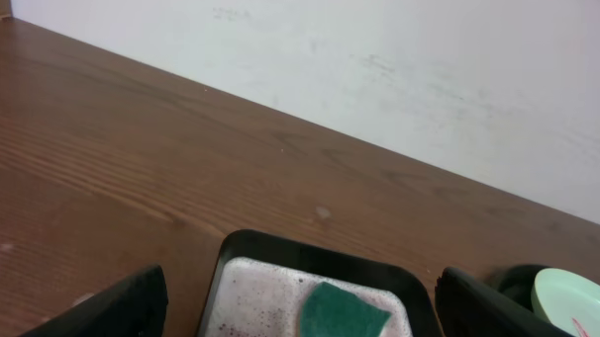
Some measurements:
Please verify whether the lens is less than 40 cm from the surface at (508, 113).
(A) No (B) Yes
(A) No
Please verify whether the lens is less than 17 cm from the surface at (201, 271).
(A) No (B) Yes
(A) No
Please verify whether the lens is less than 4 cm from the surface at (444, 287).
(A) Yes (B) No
(B) No
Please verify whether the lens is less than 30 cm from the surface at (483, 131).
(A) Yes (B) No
(B) No
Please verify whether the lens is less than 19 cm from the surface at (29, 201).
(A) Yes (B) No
(B) No
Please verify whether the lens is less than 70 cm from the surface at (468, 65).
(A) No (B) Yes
(B) Yes
